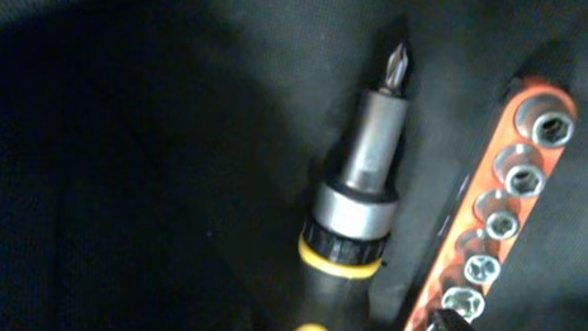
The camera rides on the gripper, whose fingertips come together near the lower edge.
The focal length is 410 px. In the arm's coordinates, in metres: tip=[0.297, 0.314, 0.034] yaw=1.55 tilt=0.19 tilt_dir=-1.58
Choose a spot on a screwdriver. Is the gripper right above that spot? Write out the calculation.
Screwdriver: at (345, 217)
Going straight down, the gripper lands at: (352, 284)
Gap right in the image ≈ -0.002 m
Gap up in the image ≈ 0.018 m
Image right, in the arm's axes = (cos(yaw), sin(yaw)) = (cos(1.55), sin(1.55)) = (0.021, 1.000)
Image up, in the arm's axes = (-sin(yaw), cos(yaw)) = (-1.000, 0.021)
Move = gap right × image right + gap up × image up = -0.002 × (0.021, 1.000) + 0.018 × (-1.000, 0.021) = (-0.018, -0.002) m
Goal = tip + move = (0.297, 0.314) + (-0.018, -0.002) = (0.279, 0.312) m
Length of the move = √((-0.018)² + (-0.002)²) = 0.018 m
Lined up (within 0.02 m)? 0.018 < 0.02, so yes
